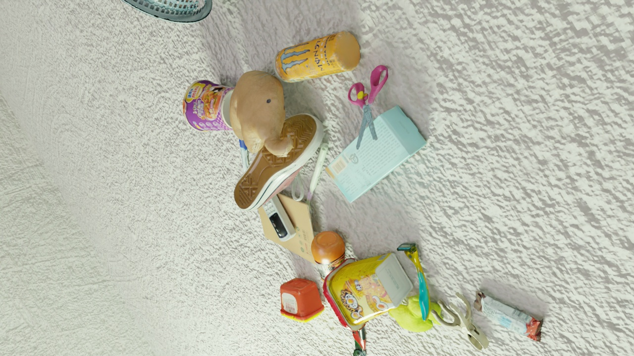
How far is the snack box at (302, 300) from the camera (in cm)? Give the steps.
Opposite edges: (280, 306), (324, 306)
Real size ~ 9.9 cm
Size in pixels = 324 - 280 = 44 px
Focal length ~ 450 px
Depth = focal length * real size / size in pixels = 450 * 9.9 / 44 = 101.2 cm
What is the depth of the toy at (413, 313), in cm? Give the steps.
Opposite edges: (388, 312), (440, 312)
Real size ~ 9.4 cm
Size in pixels = 440 - 388 = 52 px
Depth = focal length * real size / size in pixels = 450 * 9.4 / 52 = 81.3 cm
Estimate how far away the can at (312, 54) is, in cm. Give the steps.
Opposite edges: (274, 66), (359, 48)
Real size ~ 13.7 cm
Size in pixels = sqrt((359 - 274)**2 + (66 - 48)**2) = 87 px
Depth = focal length * real size / size in pixels = 450 * 13.7 / 87 = 70.9 cm
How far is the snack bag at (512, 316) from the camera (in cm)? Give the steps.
Opposite edges: (474, 301), (541, 332)
Real size ~ 11.0 cm
Size in pixels = sqrt((541 - 474)**2 + (332 - 301)**2) = 74 px
Depth = focal length * real size / size in pixels = 450 * 11.0 / 74 = 66.9 cm
